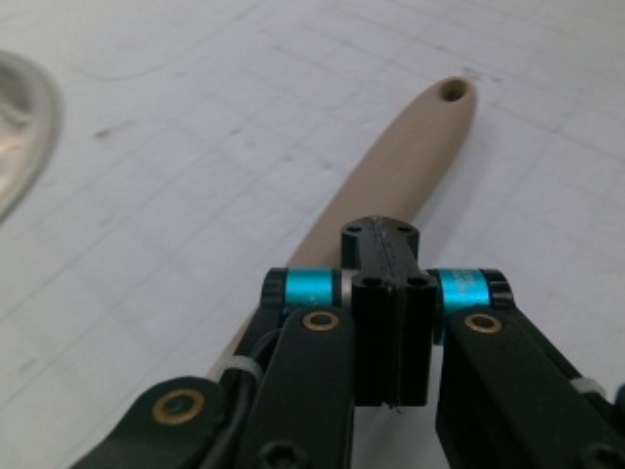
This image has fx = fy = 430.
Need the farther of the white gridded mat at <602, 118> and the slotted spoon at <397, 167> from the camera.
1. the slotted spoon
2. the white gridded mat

2.

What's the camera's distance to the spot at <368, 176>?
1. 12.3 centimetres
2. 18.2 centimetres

1.

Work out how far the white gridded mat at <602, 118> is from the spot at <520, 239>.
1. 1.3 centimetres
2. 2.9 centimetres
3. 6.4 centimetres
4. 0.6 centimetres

3.

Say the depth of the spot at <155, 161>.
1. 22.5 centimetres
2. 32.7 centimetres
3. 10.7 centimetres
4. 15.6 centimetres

4.

